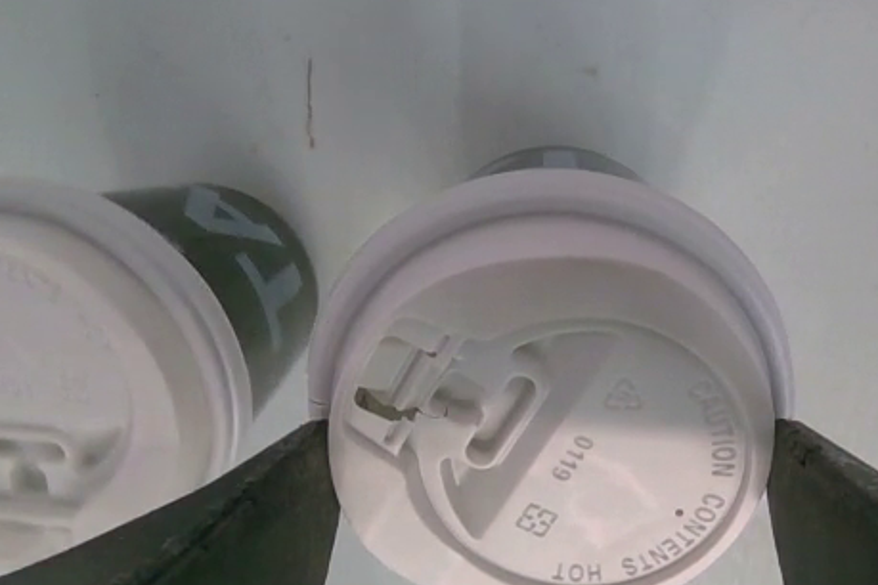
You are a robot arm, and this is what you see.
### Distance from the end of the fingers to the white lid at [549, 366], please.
2 cm.

